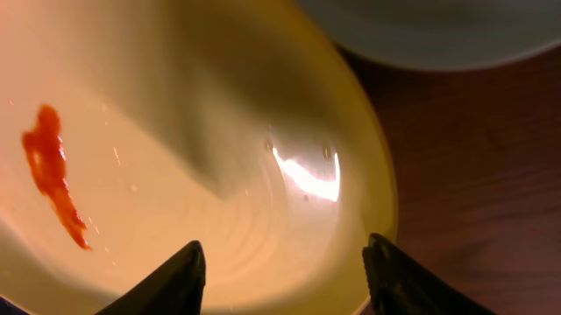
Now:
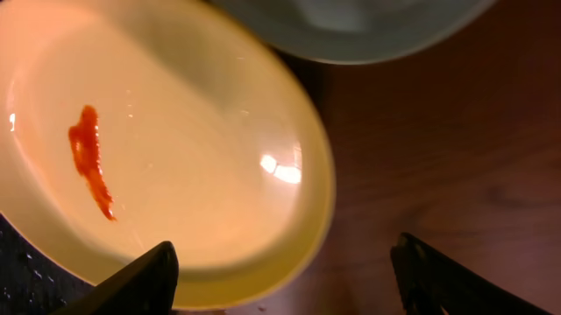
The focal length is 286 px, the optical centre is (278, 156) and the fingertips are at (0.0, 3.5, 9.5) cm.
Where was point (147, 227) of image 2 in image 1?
[131, 260]
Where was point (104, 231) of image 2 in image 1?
[77, 261]
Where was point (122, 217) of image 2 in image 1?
[98, 246]
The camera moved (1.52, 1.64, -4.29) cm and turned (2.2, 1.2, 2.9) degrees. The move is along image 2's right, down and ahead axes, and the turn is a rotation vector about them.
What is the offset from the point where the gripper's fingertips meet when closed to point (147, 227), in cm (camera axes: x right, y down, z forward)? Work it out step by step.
Match in image 1: (131, 260)
Lens distortion: small
With the camera's turn undone = (131, 260) rotated by (-2.2, -1.2, -2.9) degrees = (127, 282)
Parallax in y = 282 − 227 = 55 px
Pixels from centre = 282 − 156 = 126 px
Depth = (focal length × move down − pixels from centre × move ahead) / parallax = (286 × 1.64 − 126 × (-4.29)) / 55 = (469.04 − (-540.54)) / 55 = 1009.58 / 55 = 18.4 cm
Right of the camera ≈ -8.5 cm
Down from the camera ≈ 4.7 cm
From the fingertips = (right, down, depth) − fingertips = (-8.5, 4.7, 18.4) − (0.0, 3.5, 9.5) = (-8.5, 1.2, 8.9) cm
Is that point where the fingertips would close? no
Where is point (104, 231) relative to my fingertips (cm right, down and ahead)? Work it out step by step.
Match in image 1: (77, 261)
Lens distortion: small
With the camera's turn undone = (77, 261) rotated by (-2.2, -1.2, -2.9) degrees = (71, 286)
Parallax in y = 286 − 231 = 55 px
Pixels from centre = 286 − 156 = 130 px
Depth = (focal length × move down − pixels from centre × move ahead) / parallax = (286 × 1.64 − 130 × (-4.29)) / 55 = (469.04 − (-557.7)) / 55 = 1026.74 / 55 = 18.7 cm
Right of the camera ≈ -11.5 cm
Down from the camera ≈ 5.0 cm
From the fingertips = (right, down, depth) − fingertips = (-11.5, 5.0, 18.7) − (0.0, 3.5, 9.5) = (-11.5, 1.5, 9.2) cm
Is that point where the fingertips would close? no
